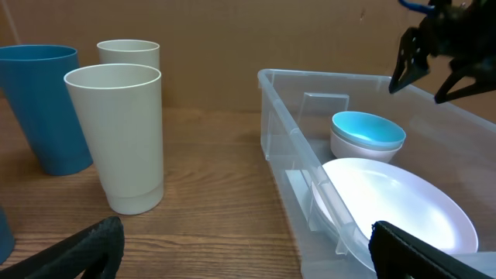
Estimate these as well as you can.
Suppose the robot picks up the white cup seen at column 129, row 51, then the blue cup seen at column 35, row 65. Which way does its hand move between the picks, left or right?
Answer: left
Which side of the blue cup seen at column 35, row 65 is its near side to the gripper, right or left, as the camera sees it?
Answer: right
